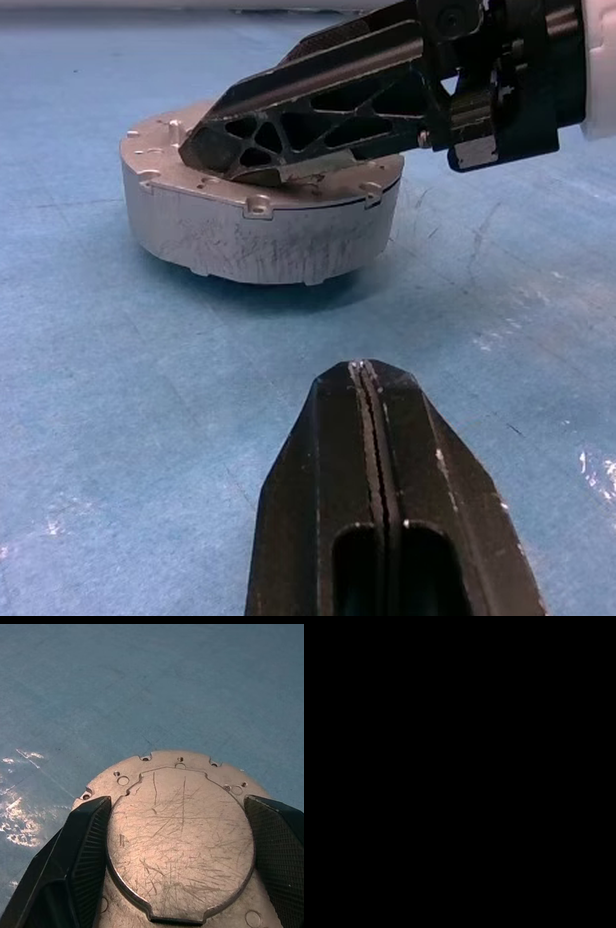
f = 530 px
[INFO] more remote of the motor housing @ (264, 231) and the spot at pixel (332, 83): The motor housing @ (264, 231).
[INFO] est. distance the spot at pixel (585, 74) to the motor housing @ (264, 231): 0.087 meters.
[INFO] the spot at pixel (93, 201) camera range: 0.204 meters.
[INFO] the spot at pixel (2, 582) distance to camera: 0.094 meters.
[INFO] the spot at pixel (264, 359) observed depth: 0.145 meters.
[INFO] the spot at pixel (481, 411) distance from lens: 0.136 meters.
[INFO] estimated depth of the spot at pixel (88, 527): 0.103 meters.
